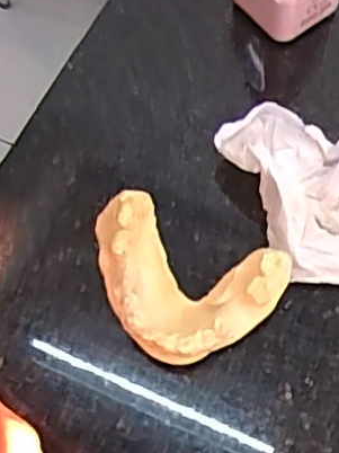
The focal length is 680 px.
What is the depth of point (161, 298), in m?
0.242
